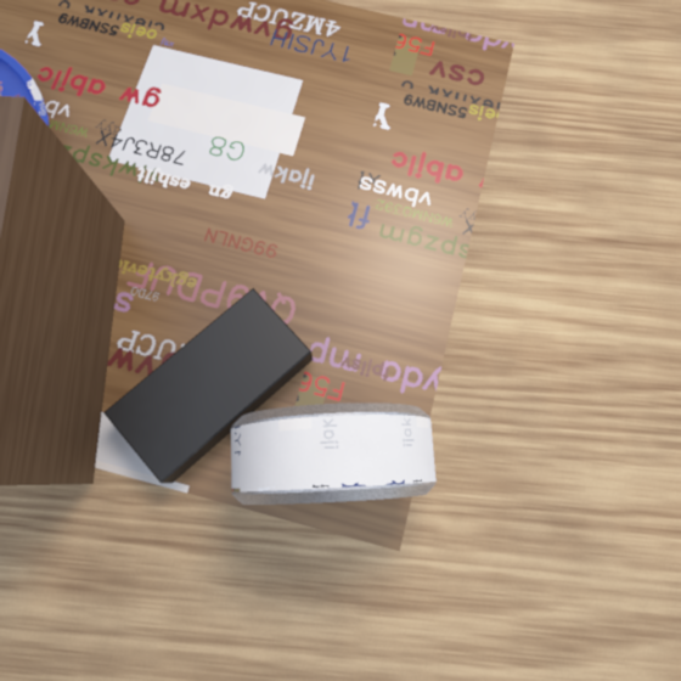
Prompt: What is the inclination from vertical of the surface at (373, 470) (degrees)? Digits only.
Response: 69

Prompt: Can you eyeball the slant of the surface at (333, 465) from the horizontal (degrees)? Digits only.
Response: 1

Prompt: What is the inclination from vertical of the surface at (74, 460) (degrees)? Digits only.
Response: 0

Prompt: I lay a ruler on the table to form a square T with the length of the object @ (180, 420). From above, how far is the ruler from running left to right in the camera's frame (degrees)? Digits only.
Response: 45

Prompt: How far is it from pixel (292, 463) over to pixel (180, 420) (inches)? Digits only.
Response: 3

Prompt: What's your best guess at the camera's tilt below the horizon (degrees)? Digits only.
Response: 77

